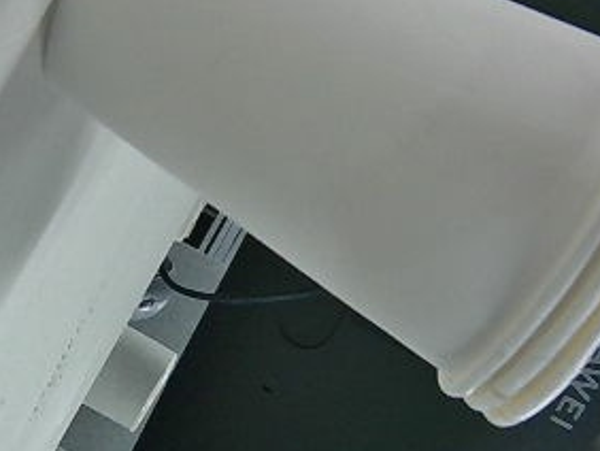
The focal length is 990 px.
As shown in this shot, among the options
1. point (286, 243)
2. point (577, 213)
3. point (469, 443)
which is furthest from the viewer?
point (469, 443)

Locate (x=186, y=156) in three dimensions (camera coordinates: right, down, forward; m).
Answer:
(-0.021, -0.013, 0.186)

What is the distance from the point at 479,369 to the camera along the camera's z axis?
18.0 centimetres

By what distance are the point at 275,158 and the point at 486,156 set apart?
0.036 meters

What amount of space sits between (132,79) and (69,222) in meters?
0.107

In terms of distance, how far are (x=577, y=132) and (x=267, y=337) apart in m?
0.591

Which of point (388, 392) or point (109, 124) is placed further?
point (388, 392)

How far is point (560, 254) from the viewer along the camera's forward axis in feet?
0.544

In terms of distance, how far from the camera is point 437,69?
0.551 feet

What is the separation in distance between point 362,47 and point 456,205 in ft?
0.101

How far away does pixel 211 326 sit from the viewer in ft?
2.468

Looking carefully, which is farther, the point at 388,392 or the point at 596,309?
the point at 388,392

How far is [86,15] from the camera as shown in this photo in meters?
0.180

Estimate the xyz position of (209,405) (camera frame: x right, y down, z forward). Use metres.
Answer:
(-0.071, 0.140, 0.760)

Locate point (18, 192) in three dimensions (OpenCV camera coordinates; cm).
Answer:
(-6.2, -0.7, 21.6)

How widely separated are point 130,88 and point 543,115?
0.073 m

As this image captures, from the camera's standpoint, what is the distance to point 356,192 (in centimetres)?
17.2

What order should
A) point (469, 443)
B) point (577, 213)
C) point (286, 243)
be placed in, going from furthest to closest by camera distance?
point (469, 443), point (286, 243), point (577, 213)

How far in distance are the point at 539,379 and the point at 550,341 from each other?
0.012 metres

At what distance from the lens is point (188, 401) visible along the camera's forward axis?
763 millimetres

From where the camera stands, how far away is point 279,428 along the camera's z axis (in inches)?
29.54

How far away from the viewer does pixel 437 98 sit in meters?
0.166

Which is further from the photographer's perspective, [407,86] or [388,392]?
[388,392]
